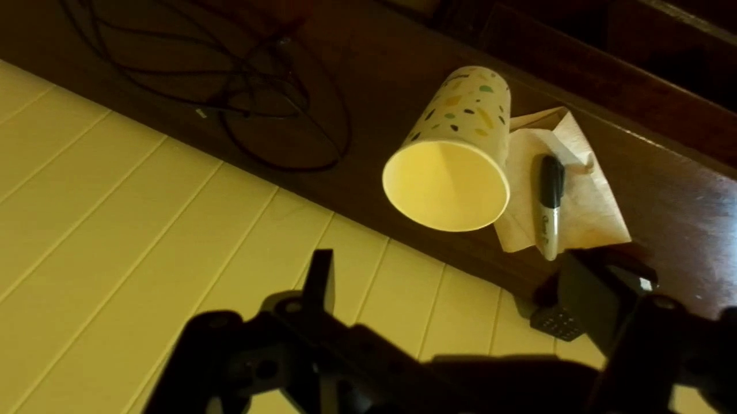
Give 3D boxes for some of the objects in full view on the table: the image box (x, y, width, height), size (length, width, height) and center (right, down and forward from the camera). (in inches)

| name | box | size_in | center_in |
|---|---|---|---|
| speckled paper cup | [382, 66, 129, 166] | [3.3, 3.3, 4.3] | [2.8, -2.1, 12.8] |

